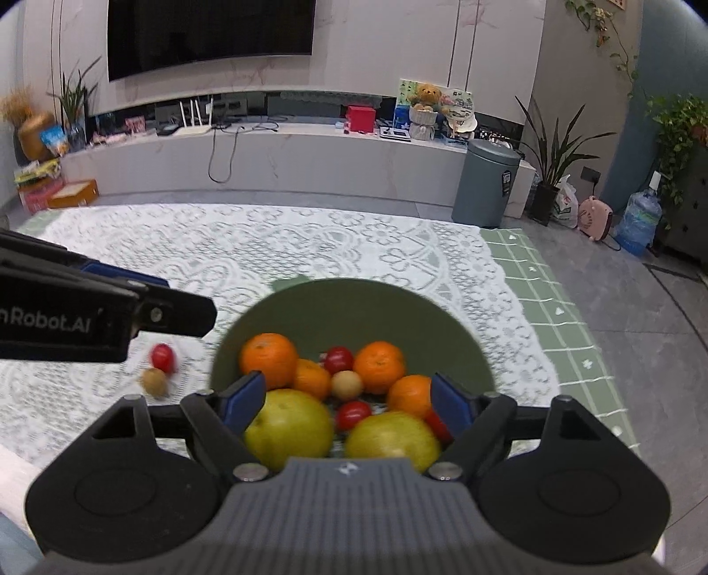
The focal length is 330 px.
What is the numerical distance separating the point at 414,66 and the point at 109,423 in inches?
72.37

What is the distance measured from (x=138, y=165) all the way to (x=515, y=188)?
6.693 ft

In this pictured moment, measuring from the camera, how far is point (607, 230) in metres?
1.55

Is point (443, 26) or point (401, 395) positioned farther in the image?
point (443, 26)

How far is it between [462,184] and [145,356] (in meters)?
1.47

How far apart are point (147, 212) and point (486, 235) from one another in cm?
63.5

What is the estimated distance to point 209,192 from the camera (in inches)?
61.66

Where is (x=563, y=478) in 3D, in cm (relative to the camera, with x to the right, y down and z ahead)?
(4.2, 3.5, 4.7)

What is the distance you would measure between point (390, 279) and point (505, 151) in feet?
3.93

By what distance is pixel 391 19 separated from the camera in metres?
1.21

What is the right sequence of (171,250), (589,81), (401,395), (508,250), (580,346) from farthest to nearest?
(589,81) > (508,250) > (171,250) > (580,346) > (401,395)

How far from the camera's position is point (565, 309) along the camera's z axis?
41.4cm

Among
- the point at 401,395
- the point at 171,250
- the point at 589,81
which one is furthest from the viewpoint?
the point at 589,81

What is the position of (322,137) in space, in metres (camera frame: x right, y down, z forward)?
(-0.123, -0.747, 1.421)

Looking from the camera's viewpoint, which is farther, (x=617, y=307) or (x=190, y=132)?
(x=190, y=132)

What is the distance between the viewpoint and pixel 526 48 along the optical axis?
122.2cm

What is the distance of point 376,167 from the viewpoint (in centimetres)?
151.0

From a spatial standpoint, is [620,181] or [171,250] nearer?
[171,250]

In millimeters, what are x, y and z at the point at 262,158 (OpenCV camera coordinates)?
(-418, -679, 1477)

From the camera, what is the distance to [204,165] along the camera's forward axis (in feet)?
4.88

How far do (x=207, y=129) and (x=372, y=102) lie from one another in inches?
34.62

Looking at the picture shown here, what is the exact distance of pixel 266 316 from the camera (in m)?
0.26

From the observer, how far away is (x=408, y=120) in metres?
1.54
